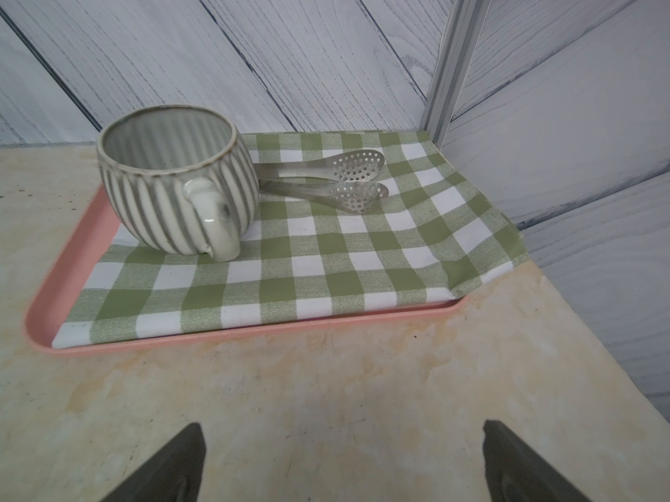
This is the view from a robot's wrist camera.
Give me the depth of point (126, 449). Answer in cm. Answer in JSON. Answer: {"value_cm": 15.0}
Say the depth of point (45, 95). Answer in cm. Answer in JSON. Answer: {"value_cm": 33.0}
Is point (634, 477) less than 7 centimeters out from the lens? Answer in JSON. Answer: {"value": false}
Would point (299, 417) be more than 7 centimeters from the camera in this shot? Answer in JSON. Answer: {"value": true}
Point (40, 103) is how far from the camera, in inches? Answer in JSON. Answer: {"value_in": 13.1}
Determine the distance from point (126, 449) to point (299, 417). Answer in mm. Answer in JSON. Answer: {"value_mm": 91}
